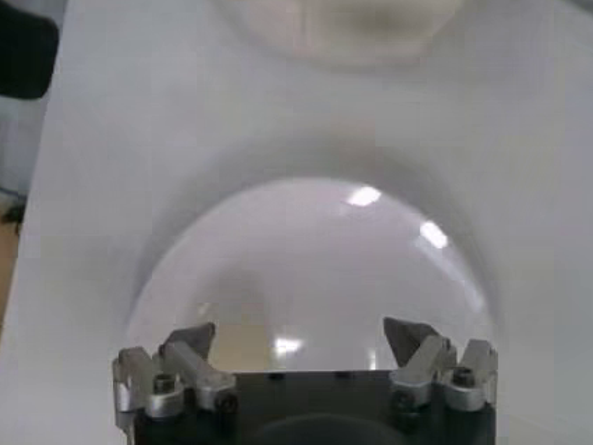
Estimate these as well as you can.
Query: How far is the spot at [572, 216] from where the picture was taken, in centimeters? Leave out the unit.
Result: 44.1
Query: i need the depth for the spot at [535, 320]
(Unit: centimeters) Leave out the unit.
Result: 42.8
Query: Could you check if the spot at [539, 300] is closer to the camera than 30 centimeters? Write 1 for yes and 0 for no.
Result: 0
Query: Please compute the straight-line distance between the spot at [572, 216] and the spot at [491, 191]. (Unit: centimeters) Leave out the unit.
Result: 8.3
Query: camera to the spot at [491, 191] distance pls
(Unit: centimeters) Leave out the unit.
Result: 43.7
